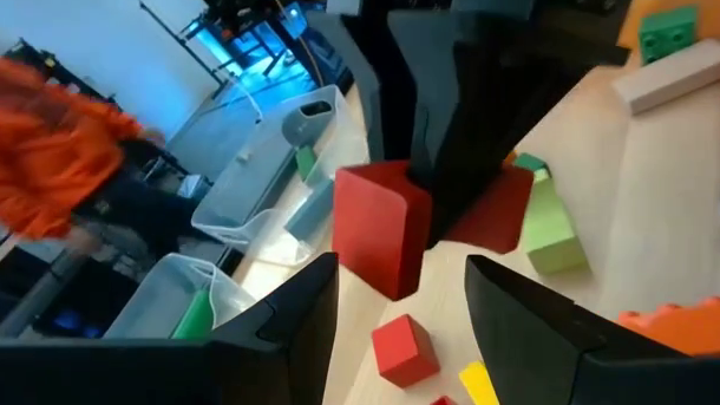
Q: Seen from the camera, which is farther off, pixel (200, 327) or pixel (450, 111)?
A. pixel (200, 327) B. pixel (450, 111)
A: A
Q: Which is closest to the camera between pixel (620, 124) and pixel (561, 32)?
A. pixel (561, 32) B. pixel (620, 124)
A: A
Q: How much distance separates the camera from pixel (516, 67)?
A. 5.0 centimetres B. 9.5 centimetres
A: B
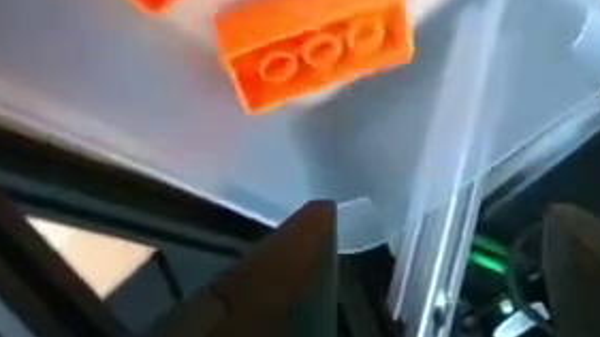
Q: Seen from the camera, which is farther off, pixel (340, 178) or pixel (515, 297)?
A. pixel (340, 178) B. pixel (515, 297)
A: B
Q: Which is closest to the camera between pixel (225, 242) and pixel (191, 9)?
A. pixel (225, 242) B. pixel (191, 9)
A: B
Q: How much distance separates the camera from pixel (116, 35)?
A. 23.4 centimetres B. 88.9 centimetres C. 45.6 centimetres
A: A
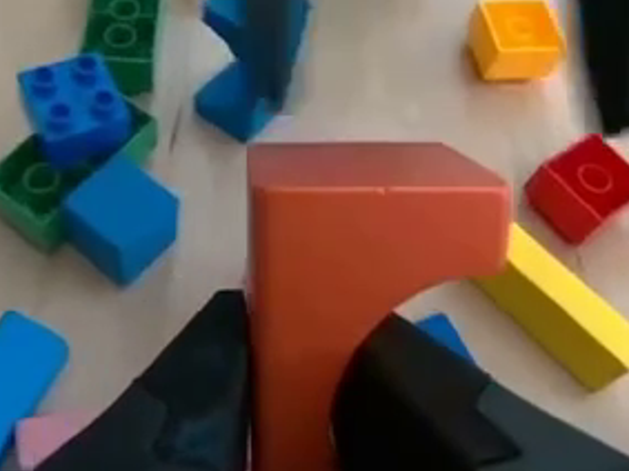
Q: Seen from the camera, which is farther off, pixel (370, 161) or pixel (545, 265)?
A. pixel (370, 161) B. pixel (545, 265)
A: B
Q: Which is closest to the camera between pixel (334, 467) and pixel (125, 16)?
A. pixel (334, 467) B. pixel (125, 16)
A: A
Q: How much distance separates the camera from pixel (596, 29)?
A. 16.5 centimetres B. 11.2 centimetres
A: B
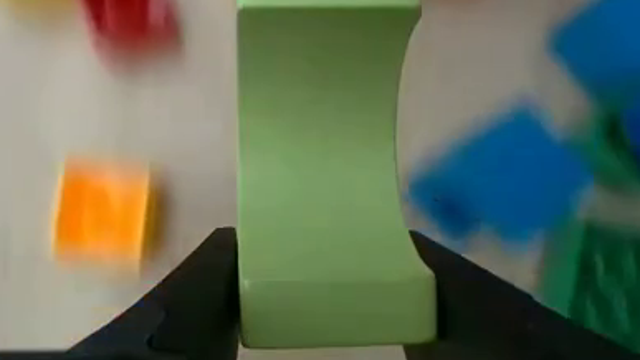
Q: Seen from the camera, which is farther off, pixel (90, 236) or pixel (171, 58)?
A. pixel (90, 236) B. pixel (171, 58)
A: B
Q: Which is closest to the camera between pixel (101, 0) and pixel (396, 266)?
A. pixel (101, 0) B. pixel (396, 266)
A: B
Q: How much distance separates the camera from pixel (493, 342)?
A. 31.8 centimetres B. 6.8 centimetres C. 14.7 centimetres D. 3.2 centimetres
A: B
